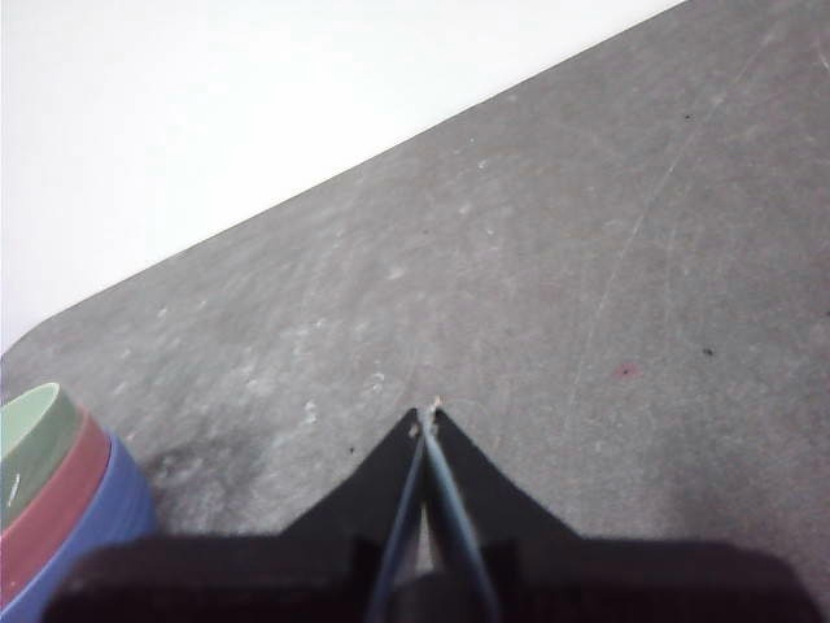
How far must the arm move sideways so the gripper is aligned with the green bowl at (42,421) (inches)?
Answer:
About 7.2 inches left.
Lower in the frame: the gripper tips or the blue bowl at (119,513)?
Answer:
In the frame, the blue bowl at (119,513) appears lower than the gripper tips.
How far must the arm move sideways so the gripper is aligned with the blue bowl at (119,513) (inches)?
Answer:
About 6.3 inches left.
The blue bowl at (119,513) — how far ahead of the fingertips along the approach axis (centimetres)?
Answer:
Around 13.3 centimetres forward.
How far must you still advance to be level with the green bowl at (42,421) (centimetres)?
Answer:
Roughly 12.9 centimetres ahead of the tips.
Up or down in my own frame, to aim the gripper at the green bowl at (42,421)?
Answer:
You'd move down.
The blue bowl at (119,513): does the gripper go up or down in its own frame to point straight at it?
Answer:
Move the gripper down.
